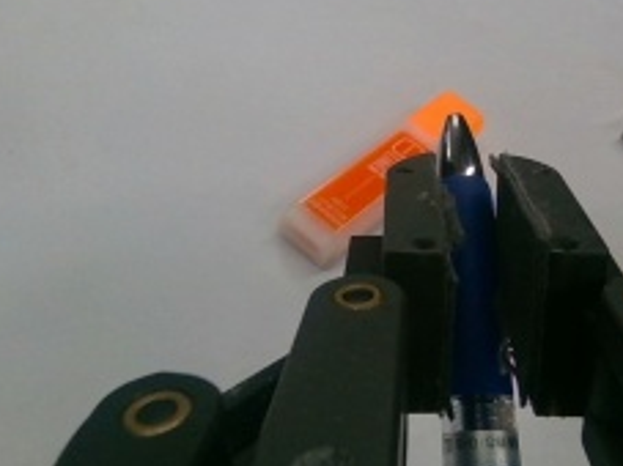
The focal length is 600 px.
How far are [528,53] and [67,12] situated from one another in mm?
260

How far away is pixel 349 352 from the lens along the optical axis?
2.52 inches

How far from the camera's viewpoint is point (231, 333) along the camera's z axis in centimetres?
20.3

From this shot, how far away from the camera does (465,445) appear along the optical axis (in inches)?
3.15

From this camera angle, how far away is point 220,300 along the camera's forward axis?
210mm

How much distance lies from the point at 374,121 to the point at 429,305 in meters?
0.22

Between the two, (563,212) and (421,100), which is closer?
(563,212)

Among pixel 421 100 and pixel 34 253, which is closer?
pixel 34 253

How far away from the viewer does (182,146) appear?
252mm

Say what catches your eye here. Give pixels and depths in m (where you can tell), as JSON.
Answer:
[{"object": "orange highlighter", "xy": [377, 171]}, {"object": "blue pen", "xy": [476, 267], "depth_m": 0.093}]

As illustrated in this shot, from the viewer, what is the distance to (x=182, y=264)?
21.6 centimetres

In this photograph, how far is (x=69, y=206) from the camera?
0.733ft

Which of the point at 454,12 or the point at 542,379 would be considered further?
the point at 454,12

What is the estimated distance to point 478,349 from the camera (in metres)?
0.09

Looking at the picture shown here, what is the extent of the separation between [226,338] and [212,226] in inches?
1.84

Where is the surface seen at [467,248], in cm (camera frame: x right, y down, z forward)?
(2.6, 0.3, 9.5)

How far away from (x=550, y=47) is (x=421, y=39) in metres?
0.10

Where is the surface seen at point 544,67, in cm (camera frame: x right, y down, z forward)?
(14.6, -10.4, 35.2)
